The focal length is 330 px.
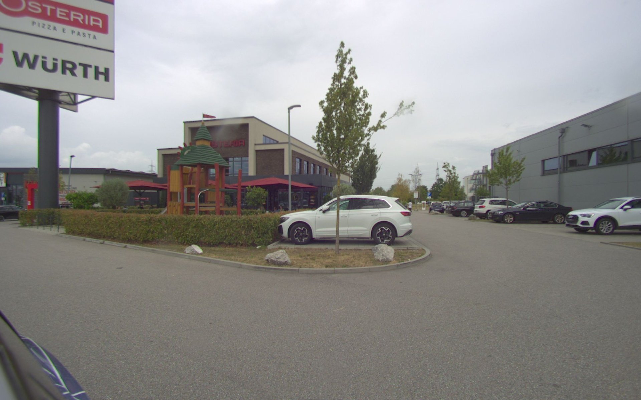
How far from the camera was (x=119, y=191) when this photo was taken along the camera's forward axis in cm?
1952

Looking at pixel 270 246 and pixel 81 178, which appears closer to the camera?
pixel 270 246

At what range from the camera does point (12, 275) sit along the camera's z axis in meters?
7.08

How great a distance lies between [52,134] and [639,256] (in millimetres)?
31907

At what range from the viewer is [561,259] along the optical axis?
8175mm

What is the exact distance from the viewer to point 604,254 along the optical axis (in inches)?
345

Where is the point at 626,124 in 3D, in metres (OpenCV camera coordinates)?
(16.59, -3.87, 17.79)

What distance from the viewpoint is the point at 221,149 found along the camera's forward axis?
3315cm

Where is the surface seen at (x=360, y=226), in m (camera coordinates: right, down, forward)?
(1.51, 0.91, 11.28)

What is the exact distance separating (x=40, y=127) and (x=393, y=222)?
26121 millimetres

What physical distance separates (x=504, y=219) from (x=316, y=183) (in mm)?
13055

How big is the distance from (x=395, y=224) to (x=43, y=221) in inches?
965

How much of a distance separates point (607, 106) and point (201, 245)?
75.4 ft

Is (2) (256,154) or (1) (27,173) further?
(1) (27,173)

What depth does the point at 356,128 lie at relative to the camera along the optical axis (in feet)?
28.4

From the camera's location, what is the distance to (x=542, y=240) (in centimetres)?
1195

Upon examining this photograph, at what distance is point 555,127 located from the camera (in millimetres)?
24210

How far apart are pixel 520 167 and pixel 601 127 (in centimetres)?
503

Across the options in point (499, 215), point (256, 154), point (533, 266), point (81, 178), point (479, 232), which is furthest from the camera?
point (81, 178)

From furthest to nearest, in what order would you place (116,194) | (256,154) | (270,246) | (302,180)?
(256,154) > (302,180) > (116,194) > (270,246)

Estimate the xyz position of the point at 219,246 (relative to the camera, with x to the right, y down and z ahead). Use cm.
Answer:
(-326, 157, 1134)

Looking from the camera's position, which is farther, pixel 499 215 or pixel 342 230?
pixel 499 215

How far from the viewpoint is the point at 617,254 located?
346 inches
